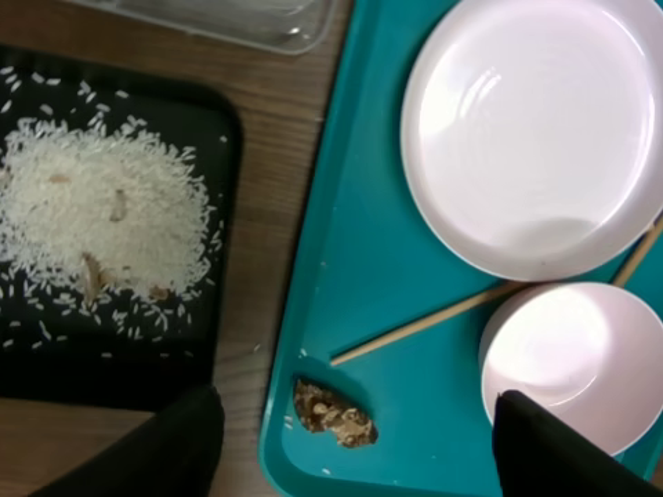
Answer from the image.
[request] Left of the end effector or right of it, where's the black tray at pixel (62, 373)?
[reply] left
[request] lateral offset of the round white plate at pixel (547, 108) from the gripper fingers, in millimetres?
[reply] right: 119 millimetres
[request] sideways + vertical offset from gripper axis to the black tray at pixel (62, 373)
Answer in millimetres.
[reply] left: 189 millimetres, down: 123 millimetres
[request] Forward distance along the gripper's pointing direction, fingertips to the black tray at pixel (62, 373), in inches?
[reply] 5.8 inches
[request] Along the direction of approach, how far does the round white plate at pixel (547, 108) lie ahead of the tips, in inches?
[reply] 8.8 inches
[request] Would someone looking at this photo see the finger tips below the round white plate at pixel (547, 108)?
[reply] yes
